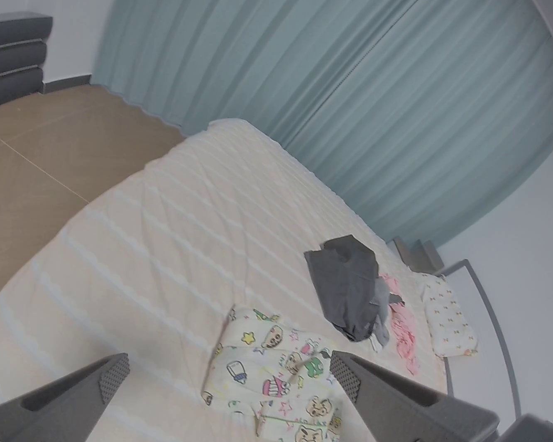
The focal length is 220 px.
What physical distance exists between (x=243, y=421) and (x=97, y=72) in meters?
2.268

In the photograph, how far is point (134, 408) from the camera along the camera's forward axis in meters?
0.167

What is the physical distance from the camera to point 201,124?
4.968 ft

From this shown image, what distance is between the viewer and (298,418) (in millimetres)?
286

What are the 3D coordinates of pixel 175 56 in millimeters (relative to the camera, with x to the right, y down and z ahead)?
(-625, -1178, 1214)

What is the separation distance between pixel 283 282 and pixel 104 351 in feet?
1.353

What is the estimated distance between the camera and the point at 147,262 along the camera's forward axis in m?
0.320

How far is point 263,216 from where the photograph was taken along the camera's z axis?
2.153ft

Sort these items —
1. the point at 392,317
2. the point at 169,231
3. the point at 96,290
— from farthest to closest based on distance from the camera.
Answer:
the point at 392,317
the point at 169,231
the point at 96,290

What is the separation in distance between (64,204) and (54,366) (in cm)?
79.9

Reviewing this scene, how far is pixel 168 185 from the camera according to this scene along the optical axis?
48.0 cm

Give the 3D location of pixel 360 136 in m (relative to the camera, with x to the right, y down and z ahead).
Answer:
(0.587, -0.585, 1.459)

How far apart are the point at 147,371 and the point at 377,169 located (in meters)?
1.756

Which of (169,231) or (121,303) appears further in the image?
(169,231)

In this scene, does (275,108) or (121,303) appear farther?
(275,108)

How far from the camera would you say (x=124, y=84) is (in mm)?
1297

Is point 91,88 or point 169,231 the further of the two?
point 91,88

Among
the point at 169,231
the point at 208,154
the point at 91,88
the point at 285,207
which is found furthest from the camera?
the point at 91,88

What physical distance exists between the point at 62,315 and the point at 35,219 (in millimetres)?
695

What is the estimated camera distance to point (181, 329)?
0.286 m

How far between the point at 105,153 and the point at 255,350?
4.013 feet

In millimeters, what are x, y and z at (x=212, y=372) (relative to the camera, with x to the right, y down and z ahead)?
(-86, 223, 260)

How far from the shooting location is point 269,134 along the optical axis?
151.1cm
